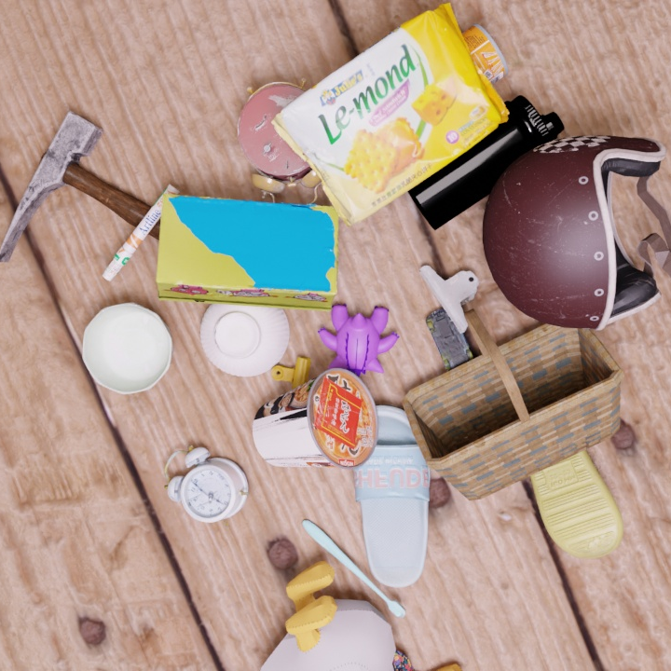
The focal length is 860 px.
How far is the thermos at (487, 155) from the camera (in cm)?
106.2
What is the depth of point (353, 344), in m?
1.073
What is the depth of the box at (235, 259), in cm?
106.0
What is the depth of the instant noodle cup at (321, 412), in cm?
107.0
